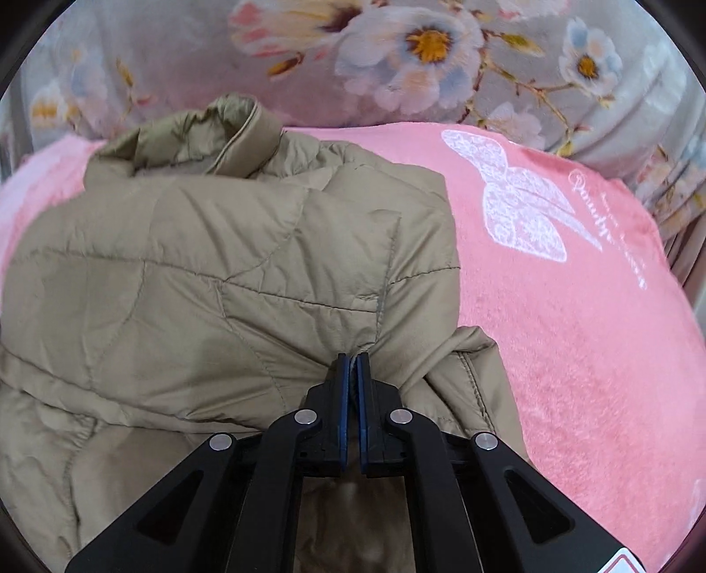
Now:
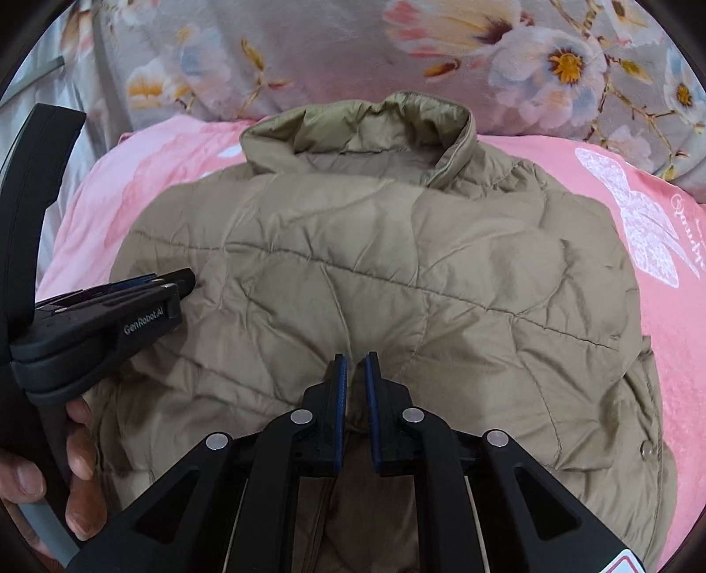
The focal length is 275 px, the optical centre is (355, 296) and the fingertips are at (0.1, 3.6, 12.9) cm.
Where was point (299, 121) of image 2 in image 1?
[136, 139]
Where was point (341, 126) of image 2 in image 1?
[170, 138]
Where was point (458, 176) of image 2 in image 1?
[260, 170]
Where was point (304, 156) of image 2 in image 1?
[141, 172]
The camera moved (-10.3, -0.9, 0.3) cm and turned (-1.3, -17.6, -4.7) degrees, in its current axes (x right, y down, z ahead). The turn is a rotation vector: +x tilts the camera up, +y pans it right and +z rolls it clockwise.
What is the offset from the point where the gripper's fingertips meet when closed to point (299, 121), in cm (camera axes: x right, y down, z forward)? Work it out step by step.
Match in image 1: (136, 139)
Lens distortion: too large to triangulate
Depth by eye ≈ 25.5 cm
Right of the camera ≈ -6.2 cm
Down from the camera ≈ -19.3 cm
Offset = (right, down, depth) - fingertips = (-6.2, -19.3, 25.5) - (0.1, 3.6, 12.9) = (-6.3, -22.9, 12.6) cm
Between the fingers? no
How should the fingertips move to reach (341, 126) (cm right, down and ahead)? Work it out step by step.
Match in image 1: (170, 138)
Lens distortion: too large to triangulate
Depth by eye ≈ 26.0 cm
Right of the camera ≈ -1.5 cm
Down from the camera ≈ -18.7 cm
Offset = (right, down, depth) - fingertips = (-1.5, -18.7, 26.0) - (0.1, 3.6, 12.9) = (-1.6, -22.3, 13.1) cm
Between the fingers? no
